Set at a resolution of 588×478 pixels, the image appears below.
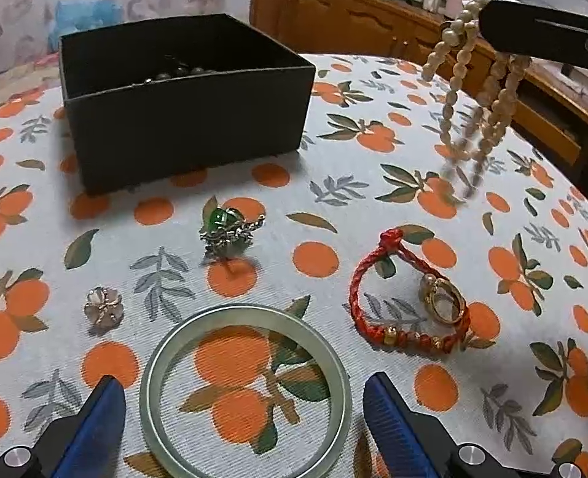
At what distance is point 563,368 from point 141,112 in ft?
0.805

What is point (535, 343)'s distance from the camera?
0.163m

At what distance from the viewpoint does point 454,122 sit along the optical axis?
325 mm

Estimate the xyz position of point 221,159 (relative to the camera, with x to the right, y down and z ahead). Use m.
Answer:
(-0.039, -0.044, 0.202)

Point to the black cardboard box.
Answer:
(185,103)

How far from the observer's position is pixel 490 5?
0.092 metres

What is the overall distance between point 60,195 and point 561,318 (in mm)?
290

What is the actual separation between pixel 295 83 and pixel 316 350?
0.134 m

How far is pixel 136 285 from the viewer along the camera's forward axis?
0.142 m

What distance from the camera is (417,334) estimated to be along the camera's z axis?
0.146 metres

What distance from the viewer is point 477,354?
5.96 inches

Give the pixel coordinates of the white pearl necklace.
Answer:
[474,90]

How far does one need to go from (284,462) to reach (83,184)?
0.154m

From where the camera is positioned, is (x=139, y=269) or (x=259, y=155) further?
(x=259, y=155)

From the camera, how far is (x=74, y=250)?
148 mm

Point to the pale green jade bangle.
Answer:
[246, 404]

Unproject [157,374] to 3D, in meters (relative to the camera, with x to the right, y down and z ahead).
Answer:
(-0.046, 0.046, 0.117)

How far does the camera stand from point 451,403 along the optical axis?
0.133 metres

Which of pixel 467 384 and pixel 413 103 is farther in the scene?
pixel 413 103

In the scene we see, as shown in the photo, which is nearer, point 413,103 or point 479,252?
point 479,252
